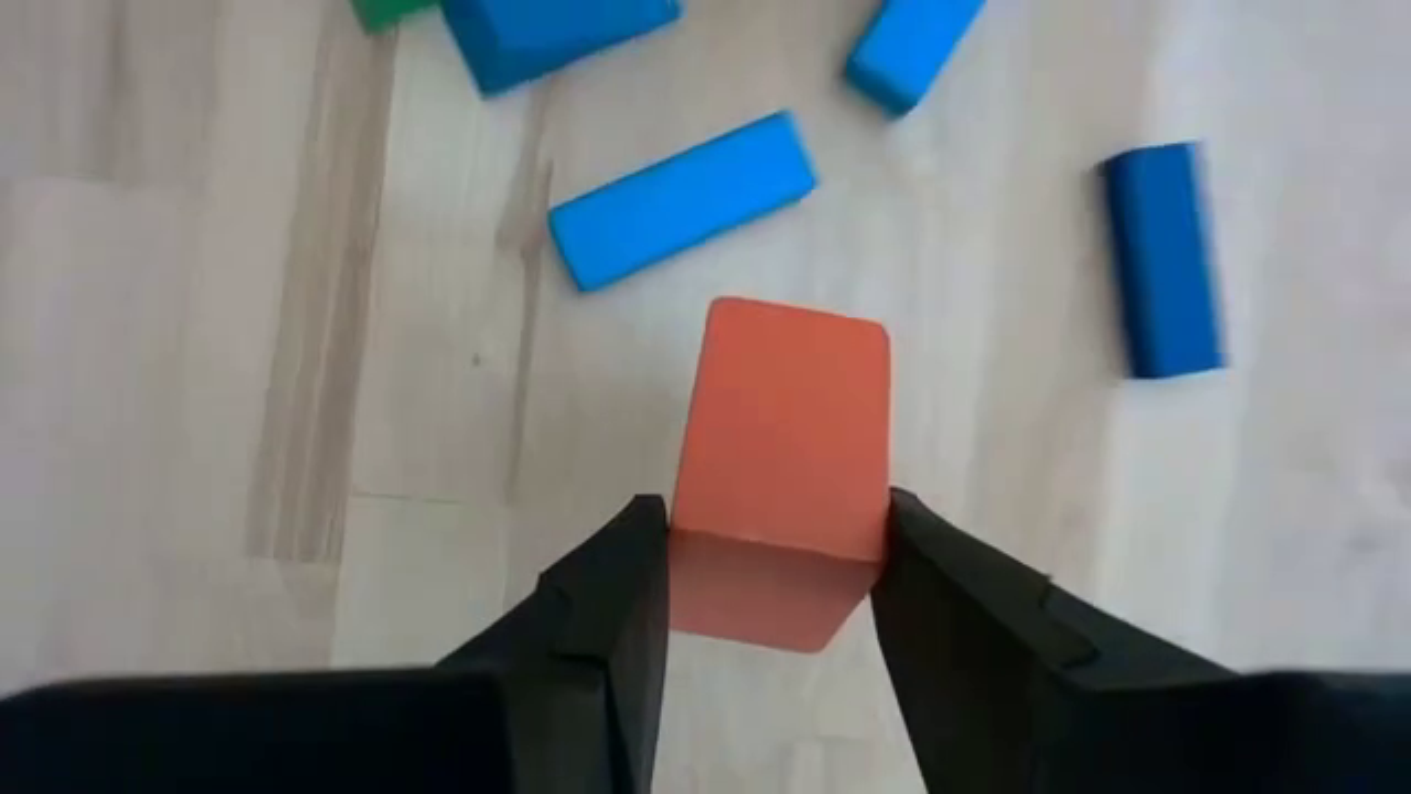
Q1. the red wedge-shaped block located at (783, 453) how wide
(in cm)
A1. 2.9 centimetres

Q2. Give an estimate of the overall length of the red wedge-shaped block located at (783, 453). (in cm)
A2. 5.8 centimetres

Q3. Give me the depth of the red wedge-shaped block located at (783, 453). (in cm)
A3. 9.7 centimetres

